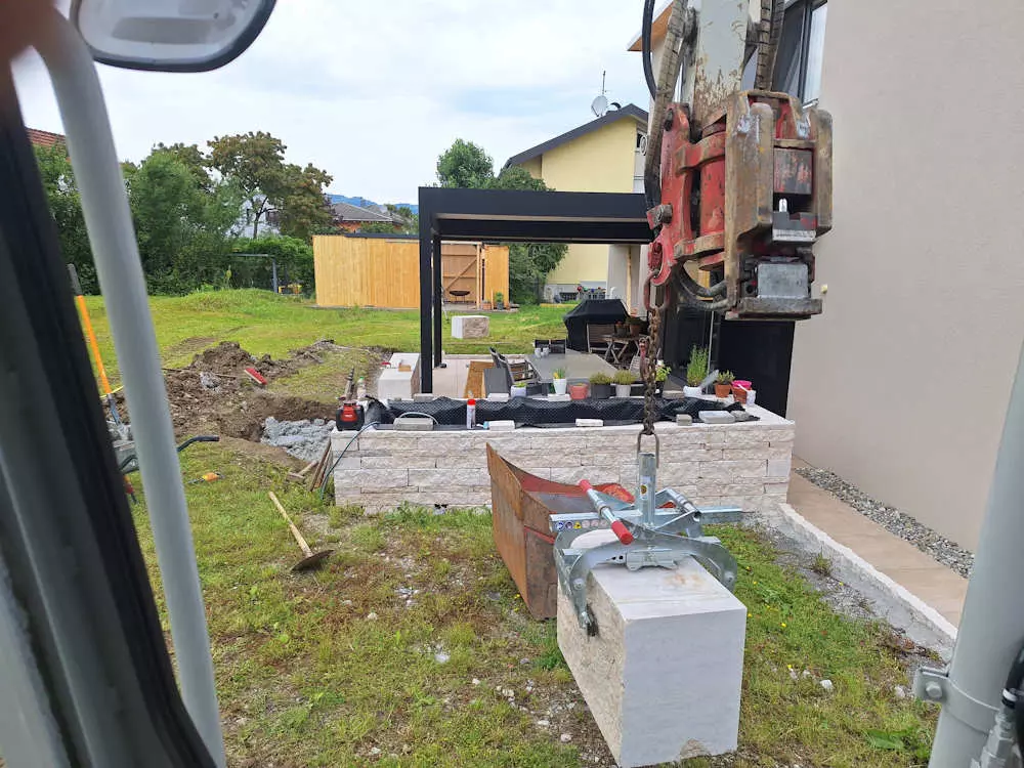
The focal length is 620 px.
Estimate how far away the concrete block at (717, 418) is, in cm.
602.7
